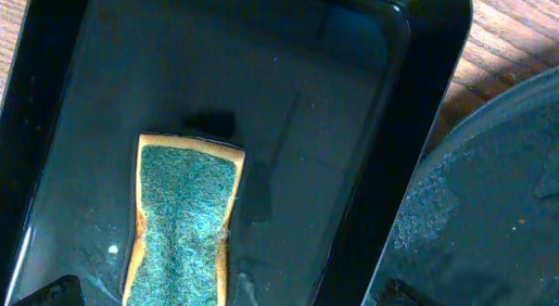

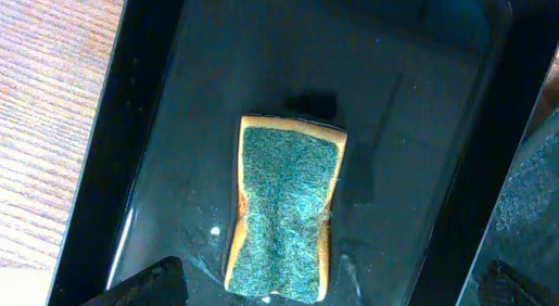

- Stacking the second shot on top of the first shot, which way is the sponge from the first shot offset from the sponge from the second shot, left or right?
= left
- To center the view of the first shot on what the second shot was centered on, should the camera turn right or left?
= left
